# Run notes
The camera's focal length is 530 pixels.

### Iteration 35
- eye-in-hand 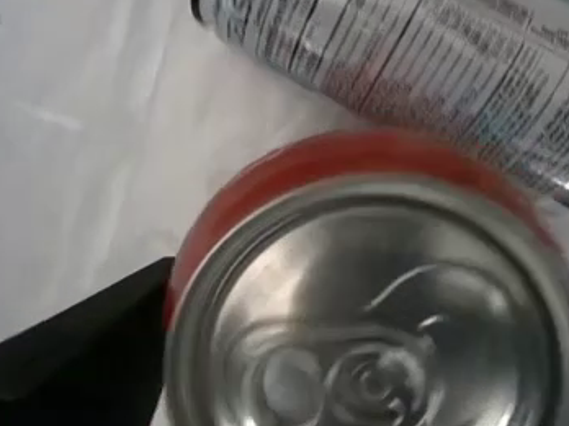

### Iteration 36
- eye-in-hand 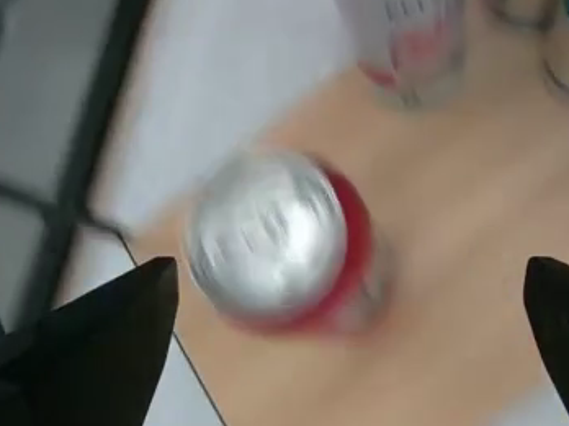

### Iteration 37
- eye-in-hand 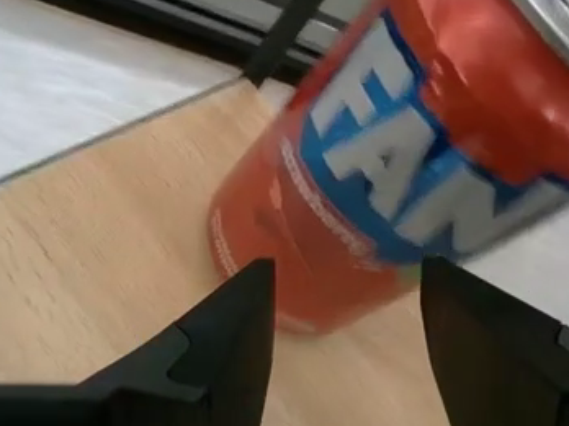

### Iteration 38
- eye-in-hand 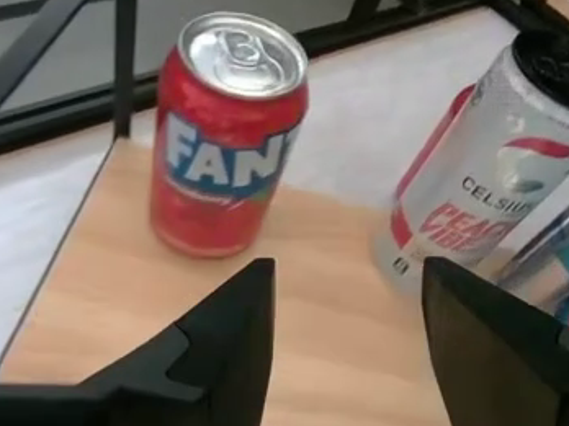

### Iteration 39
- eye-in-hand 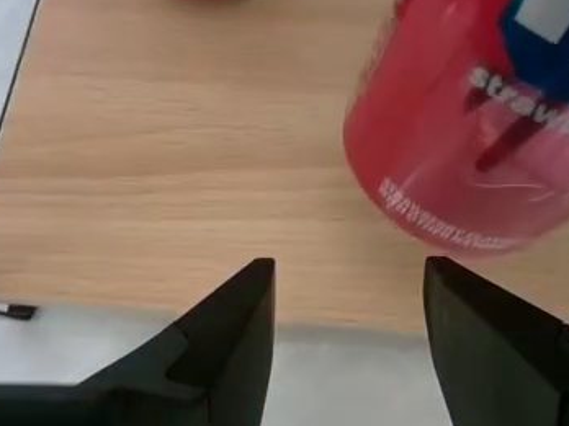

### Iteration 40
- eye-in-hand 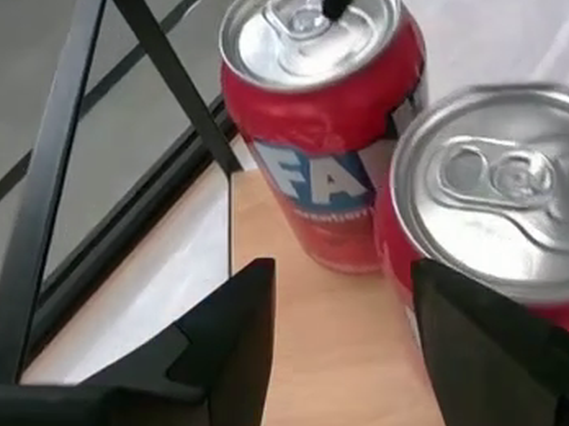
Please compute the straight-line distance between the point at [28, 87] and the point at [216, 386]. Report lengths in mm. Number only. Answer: 2016
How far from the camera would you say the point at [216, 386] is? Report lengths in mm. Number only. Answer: 61
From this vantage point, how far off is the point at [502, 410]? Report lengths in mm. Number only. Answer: 72
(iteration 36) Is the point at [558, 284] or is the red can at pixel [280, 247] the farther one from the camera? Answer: red can at pixel [280, 247]
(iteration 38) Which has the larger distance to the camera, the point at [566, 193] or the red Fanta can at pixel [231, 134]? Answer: point at [566, 193]
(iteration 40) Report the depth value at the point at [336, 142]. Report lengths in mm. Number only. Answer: 152
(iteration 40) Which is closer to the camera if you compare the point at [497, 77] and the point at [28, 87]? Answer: point at [497, 77]
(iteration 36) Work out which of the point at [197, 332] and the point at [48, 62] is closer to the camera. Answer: point at [197, 332]
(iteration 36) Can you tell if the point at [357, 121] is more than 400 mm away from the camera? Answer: No
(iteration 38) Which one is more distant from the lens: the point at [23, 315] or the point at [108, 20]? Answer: point at [108, 20]
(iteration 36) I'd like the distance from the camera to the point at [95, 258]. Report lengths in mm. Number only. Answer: 381
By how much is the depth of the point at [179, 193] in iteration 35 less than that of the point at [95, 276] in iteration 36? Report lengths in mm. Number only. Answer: 198
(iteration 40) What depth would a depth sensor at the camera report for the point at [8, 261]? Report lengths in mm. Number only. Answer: 114
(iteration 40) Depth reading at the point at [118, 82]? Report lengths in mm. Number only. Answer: 1728
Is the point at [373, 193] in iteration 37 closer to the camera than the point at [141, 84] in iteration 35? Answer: Yes
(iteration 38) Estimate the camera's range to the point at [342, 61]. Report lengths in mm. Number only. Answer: 511
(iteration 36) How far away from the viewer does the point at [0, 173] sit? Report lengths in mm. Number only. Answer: 1521
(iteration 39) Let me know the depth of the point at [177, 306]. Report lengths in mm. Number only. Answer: 168
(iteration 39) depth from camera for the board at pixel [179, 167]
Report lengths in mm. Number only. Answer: 183
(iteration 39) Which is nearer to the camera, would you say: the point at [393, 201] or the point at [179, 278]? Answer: point at [393, 201]
